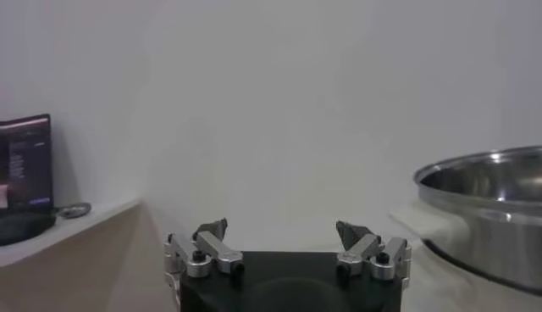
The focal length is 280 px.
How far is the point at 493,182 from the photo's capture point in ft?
1.273

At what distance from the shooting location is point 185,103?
2.282 ft

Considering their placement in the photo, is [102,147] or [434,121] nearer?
[434,121]

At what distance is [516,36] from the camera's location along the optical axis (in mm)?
599

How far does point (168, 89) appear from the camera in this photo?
697 mm

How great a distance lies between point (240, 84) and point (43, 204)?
1.910 ft

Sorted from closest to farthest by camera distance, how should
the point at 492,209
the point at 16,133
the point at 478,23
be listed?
the point at 492,209 → the point at 478,23 → the point at 16,133

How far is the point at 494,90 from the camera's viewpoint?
2.014ft

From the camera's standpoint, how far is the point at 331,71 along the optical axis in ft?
2.139

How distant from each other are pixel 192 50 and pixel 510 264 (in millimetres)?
694

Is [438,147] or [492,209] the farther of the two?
[438,147]

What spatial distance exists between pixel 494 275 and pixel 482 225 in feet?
0.147

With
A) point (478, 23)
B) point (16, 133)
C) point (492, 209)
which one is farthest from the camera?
point (16, 133)

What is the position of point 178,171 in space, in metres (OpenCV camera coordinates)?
(-0.242, 0.037, 0.715)

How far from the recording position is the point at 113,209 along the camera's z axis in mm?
626

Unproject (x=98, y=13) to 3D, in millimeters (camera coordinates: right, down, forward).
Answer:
(-440, -364, 698)

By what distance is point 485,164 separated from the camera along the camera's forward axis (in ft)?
1.306

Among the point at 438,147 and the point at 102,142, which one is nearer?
the point at 438,147

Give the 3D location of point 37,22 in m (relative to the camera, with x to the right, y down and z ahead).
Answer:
(-0.610, -0.349, 0.717)

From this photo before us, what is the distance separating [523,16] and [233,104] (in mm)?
662

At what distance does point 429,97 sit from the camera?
2.089ft

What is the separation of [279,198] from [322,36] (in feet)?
1.310

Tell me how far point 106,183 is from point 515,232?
82.4 centimetres
